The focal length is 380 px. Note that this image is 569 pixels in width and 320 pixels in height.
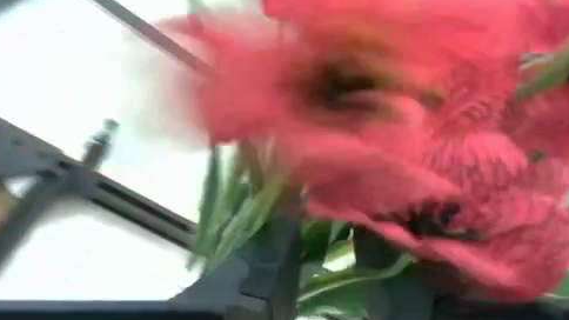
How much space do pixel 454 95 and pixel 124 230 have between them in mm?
322

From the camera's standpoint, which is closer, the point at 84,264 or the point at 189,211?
the point at 84,264

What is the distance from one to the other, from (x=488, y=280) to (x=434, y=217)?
0.016 m

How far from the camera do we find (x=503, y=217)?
71mm

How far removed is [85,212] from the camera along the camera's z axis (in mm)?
328

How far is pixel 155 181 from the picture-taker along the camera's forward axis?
1.209ft

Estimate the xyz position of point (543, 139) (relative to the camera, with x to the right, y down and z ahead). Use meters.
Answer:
(0.058, -0.005, 0.084)

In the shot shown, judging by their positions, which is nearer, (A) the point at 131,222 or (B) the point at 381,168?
(B) the point at 381,168

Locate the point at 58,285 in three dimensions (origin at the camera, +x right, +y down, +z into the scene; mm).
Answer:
(-171, 95, 291)

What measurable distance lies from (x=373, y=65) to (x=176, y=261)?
0.313m

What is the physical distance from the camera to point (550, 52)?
8.2 centimetres

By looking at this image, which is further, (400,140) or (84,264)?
(84,264)

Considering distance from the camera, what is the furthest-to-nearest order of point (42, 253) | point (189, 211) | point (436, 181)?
point (189, 211) > point (42, 253) > point (436, 181)

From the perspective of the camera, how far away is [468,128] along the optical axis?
0.080 m

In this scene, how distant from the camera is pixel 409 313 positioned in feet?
0.215

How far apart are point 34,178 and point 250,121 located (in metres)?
0.280

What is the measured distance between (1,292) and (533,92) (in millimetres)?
337

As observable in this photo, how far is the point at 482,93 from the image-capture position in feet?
0.268

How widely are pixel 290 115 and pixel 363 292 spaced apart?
4.6 cm

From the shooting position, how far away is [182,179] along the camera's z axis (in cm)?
38.6

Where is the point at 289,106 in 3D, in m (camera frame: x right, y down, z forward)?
(0.001, -0.013, 0.090)

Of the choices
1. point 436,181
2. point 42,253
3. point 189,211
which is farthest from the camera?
point 189,211

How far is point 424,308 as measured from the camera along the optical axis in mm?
60
